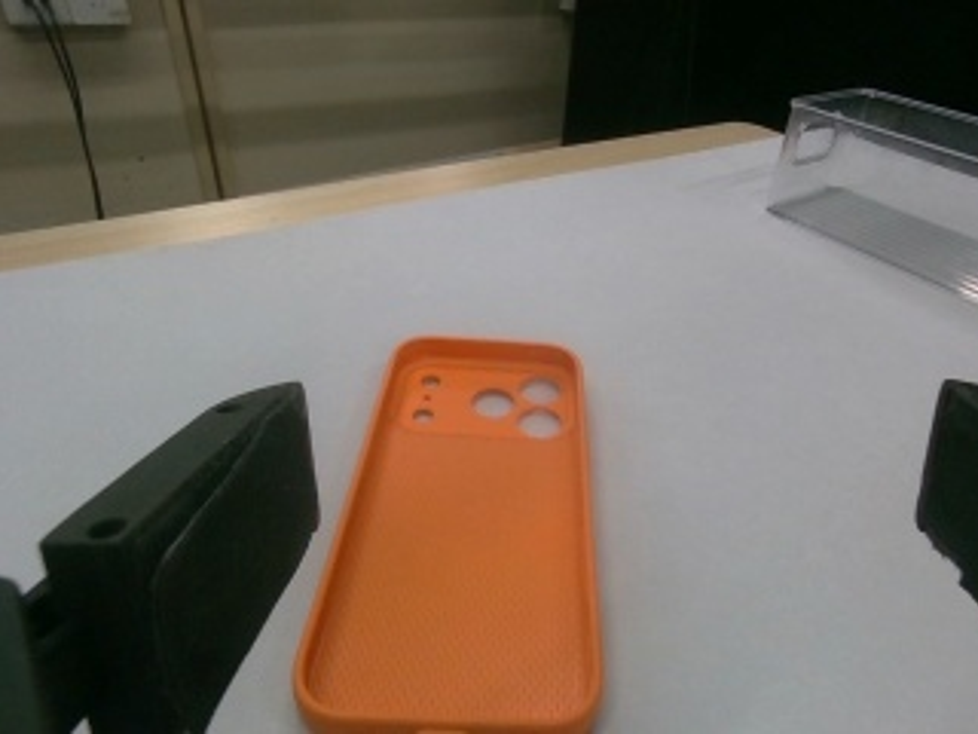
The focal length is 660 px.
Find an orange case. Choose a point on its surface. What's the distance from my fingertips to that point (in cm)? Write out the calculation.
Where the fingertips would meet: pixel (608, 405), depth ~ 11.2 cm
Orange case: pixel (450, 649), depth ~ 17.3 cm
Forward = object depth - fingertip depth = 17.3 - 11.2 = 6.1 cm
Right of the fingertips ~ -3.5 cm
Down from the fingertips ~ 6.8 cm
Total distance = sqrt(forward**2 + right**2 + down**2) = sqrt(6.1**2 + (-3.5)**2 + 6.8**2) = 9.8 cm
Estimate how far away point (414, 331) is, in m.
0.29
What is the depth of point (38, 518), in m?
0.20
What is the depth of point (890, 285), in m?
0.38
